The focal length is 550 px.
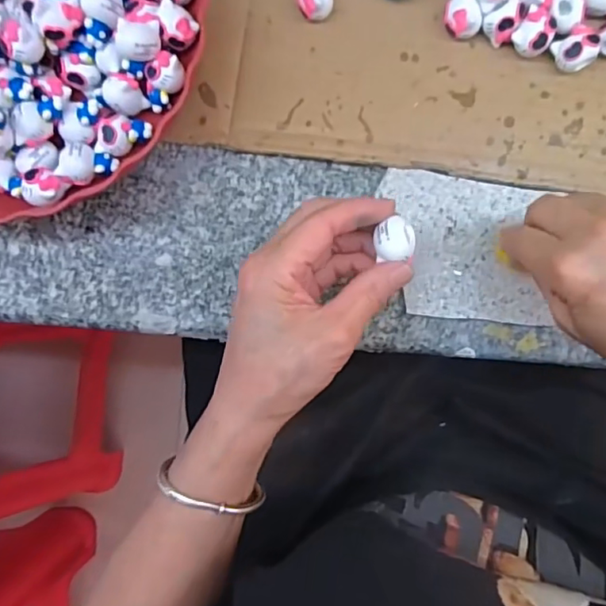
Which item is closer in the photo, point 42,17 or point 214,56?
point 42,17

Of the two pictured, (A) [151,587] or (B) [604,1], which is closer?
(A) [151,587]

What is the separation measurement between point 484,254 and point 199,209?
183 mm

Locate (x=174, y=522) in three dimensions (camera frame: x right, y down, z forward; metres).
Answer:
(-0.066, 0.114, 0.291)

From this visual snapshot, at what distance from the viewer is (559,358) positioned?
33.7 centimetres

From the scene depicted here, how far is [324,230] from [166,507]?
166 millimetres

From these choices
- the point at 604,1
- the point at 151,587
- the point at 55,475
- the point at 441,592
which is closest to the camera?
the point at 441,592

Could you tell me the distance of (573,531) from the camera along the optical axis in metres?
0.420

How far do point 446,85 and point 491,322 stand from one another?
15.4cm

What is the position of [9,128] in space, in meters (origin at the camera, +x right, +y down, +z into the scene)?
(-0.168, -0.101, 0.323)

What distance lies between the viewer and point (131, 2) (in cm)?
33.6

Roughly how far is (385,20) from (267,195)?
13.6 centimetres

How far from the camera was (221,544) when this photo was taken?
0.307 m

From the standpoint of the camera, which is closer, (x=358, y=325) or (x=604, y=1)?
(x=358, y=325)

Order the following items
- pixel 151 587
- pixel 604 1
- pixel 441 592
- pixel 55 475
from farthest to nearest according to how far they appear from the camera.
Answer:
1. pixel 55 475
2. pixel 604 1
3. pixel 151 587
4. pixel 441 592

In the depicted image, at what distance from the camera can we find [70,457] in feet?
3.041

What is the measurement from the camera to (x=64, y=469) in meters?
0.925

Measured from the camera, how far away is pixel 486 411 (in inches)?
18.22

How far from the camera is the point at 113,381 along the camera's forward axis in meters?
1.000

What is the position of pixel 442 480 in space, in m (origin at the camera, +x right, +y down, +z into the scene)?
(0.117, 0.146, 0.450)

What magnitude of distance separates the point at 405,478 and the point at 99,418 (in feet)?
2.248

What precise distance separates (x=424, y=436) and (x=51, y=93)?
37.0 centimetres

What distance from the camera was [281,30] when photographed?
355mm
